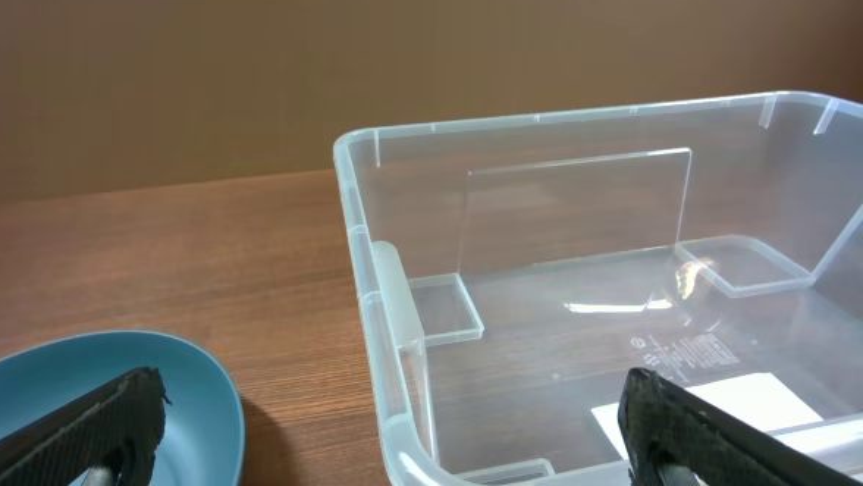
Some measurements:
> Would the container located at 590,243 be right of centre in a horizontally flipped copy of this image?
No.
> In a per-half count of items, which half's total, left or right, does the blue bowl located at 19,388 add to?
Left.
